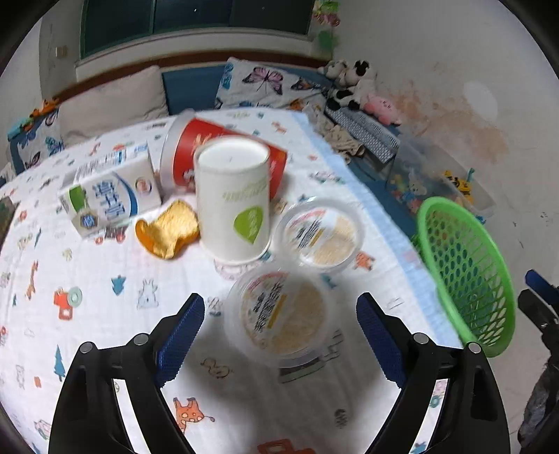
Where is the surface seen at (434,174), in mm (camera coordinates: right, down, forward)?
(522, -212, 565)

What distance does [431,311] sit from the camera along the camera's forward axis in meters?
0.17

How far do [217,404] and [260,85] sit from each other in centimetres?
114.0

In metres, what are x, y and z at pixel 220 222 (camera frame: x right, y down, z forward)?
(-0.040, -0.010, 0.147)

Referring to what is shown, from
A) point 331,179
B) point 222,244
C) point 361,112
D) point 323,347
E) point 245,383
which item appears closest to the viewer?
point 245,383

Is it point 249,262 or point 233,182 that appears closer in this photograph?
point 233,182

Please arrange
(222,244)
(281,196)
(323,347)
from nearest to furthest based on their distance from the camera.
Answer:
(323,347) < (222,244) < (281,196)

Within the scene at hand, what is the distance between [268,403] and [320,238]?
126 millimetres

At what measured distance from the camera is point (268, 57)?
105.6cm

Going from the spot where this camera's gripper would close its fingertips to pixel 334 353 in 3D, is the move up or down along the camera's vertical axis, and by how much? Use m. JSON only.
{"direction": "down", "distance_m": 0.051}

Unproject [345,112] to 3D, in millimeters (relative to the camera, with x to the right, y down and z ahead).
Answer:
(369, -692, 1003)

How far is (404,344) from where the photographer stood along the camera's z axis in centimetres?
6.5

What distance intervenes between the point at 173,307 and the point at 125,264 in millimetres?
65

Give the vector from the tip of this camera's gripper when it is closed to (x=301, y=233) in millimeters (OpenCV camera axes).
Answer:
(17, -38, 29)

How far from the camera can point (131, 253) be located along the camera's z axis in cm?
16.5

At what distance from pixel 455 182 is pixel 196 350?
936 mm

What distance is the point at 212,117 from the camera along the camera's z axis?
0.38m

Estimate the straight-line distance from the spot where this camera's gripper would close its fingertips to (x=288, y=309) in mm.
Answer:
13

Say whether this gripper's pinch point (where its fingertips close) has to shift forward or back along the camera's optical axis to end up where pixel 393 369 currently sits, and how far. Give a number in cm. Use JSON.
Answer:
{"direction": "back", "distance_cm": 6.9}

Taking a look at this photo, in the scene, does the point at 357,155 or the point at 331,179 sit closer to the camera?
the point at 331,179

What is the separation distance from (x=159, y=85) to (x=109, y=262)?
1036 mm

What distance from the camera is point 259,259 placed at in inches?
7.23

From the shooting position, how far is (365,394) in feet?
0.39

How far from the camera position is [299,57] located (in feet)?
3.64

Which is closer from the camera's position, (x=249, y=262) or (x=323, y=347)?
(x=323, y=347)

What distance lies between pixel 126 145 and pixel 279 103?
0.86 m

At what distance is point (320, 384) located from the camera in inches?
4.85
